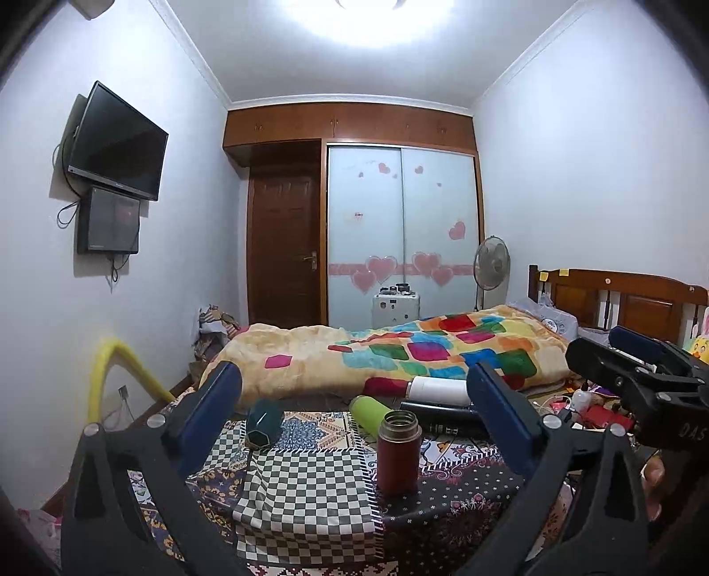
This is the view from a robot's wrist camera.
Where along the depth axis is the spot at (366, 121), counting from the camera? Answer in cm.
229.5 cm
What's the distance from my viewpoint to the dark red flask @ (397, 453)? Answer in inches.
11.7 in
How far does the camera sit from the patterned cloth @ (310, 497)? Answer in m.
0.300 m
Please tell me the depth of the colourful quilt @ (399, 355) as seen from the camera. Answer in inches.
39.2 in
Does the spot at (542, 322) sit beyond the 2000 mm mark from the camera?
no
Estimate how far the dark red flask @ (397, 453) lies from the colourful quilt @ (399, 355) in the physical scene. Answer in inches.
27.9 in
